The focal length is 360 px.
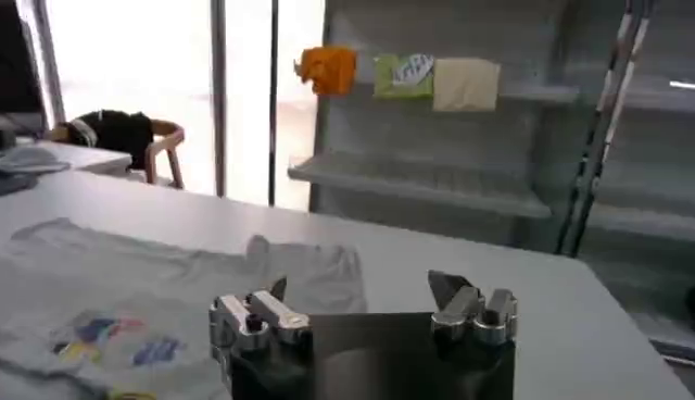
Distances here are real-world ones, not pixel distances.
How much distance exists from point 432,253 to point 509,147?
1.016 meters

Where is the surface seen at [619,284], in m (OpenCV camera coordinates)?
(1.076, 0.310, 1.430)

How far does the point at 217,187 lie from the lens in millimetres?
2147

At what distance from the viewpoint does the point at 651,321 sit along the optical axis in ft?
3.849

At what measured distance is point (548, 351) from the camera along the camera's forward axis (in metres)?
0.410

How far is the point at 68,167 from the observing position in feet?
3.021

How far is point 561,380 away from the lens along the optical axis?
36.9 centimetres

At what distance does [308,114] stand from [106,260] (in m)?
1.451

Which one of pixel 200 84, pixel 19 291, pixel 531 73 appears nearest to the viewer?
pixel 19 291

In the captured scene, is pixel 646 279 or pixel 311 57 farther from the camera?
pixel 646 279

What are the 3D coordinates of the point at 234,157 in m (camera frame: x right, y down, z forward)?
(-0.679, -0.286, 2.071)

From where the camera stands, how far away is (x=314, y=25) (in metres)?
1.712

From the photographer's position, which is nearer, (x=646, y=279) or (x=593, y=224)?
(x=593, y=224)

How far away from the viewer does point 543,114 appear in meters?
1.365

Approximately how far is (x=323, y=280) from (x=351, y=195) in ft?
3.814

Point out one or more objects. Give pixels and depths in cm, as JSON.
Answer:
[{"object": "shirt", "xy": [121, 294], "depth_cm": 44.0}]

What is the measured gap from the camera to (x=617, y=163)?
1.381 meters

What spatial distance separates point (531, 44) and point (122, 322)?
1.529m
